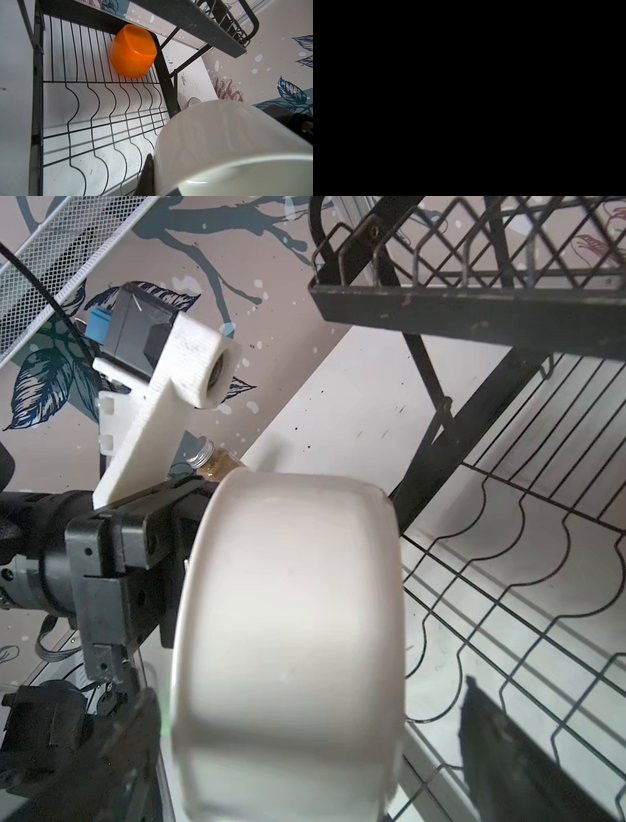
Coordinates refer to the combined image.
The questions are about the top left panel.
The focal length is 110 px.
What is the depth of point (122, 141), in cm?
24.3
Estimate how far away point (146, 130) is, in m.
0.285
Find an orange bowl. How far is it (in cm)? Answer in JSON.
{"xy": [133, 53], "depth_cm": 24.1}
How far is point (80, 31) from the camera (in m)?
0.273
